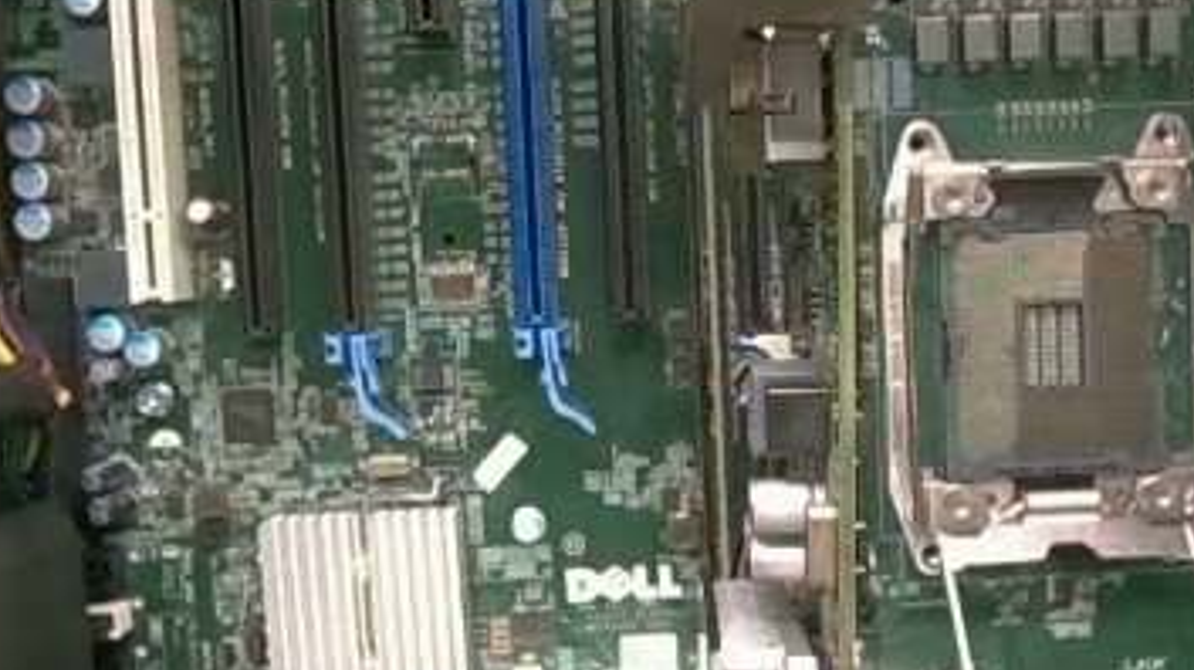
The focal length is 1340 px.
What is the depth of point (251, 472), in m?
0.299
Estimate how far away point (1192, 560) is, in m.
0.300
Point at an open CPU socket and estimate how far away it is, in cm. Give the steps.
Location: (1060, 333)
Edges: (1045, 163), (1056, 549)
Apparent size = √((1056 − 1045)² + (549 − 163)²) = 386 px
Actual size ≈ 8.6 cm
Distance from the camera = focal length × actual size / apparent size = 1340 × 8.6 / 386 = 29.9 cm
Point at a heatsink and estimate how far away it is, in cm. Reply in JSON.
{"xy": [366, 604], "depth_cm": 29.7}
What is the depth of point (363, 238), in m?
0.292
